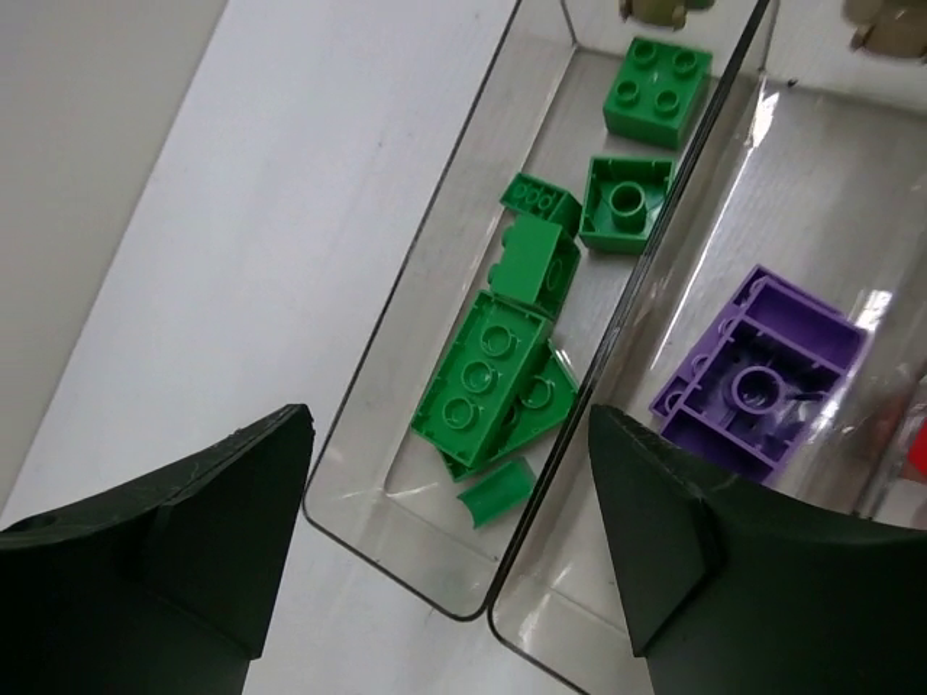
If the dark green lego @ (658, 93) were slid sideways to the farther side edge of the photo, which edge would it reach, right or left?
left
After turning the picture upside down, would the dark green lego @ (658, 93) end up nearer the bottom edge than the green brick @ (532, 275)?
yes
